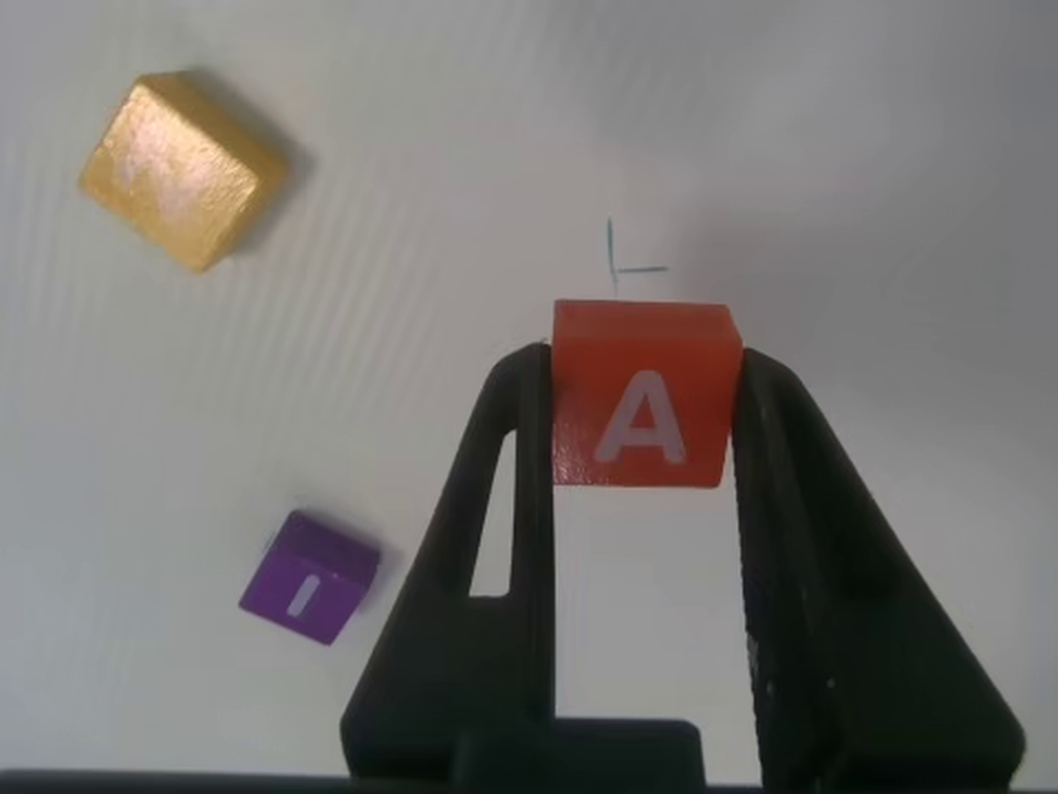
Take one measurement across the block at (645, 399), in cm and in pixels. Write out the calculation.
Physical size ≈ 3.2 cm
Opposite edges: (643, 483), (648, 302)
Size in pixels = sqrt((648 - 643)^2 + (483 - 302)^2) = 181 px
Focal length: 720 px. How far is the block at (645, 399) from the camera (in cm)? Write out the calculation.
Distance from the camera = focal length * physical size / size in pixels = 720 * 3.2 / 181 = 12.7 cm
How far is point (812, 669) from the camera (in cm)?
7.2
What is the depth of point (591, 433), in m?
0.12
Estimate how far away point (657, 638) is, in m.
0.23
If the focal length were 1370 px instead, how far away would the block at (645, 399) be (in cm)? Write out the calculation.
Distance from the camera = focal length * physical size / size in pixels = 1370 * 3.2 / 181 = 24.2 cm
